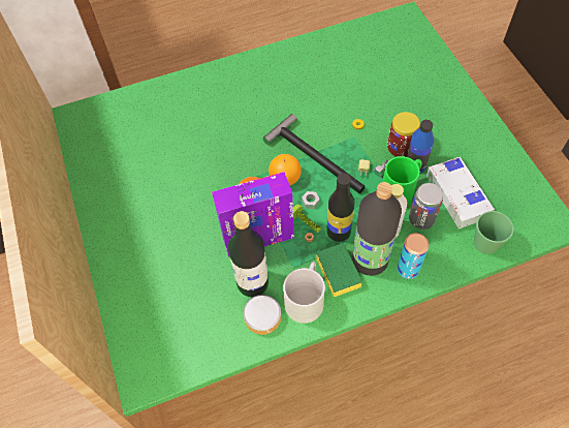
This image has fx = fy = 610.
Operator: Can you tell if the hammer located at (308, 149) is closer to the camera than the can located at (262, 314)? True or false?
Robot: false
Operator: As seen in the photo, which lies farther from the camera: the spot at (320, 425) or the spot at (400, 153)?
Robot: Of the pair the spot at (320, 425) and the spot at (400, 153), the one farther out is the spot at (320, 425).
Operator: what is distance of the jar located at (402, 133) to the camera
Report lengths in metres.
Robot: The jar located at (402, 133) appears at a camera distance of 1.53 metres.
Operator: Give the depth of the cup located at (493, 231) relative to the camera. Report lengths in metres.
Robot: The scene depth at the cup located at (493, 231) is 1.47 metres.
Operator: Give the depth of the spot at (330, 349) relative to the camera. Report lengths in metres.
Robot: The distance from the camera to the spot at (330, 349) comes out to 2.09 metres.
Operator: At what distance from the camera does the spot at (299, 361) appear, in metres?
Robot: The spot at (299, 361) sits 2.07 metres from the camera.
Operator: How far does the spot at (281, 313) lie from the point of view of this shot, in metres?
Robot: The estimated depth of the spot at (281, 313) from the camera is 1.40 metres.
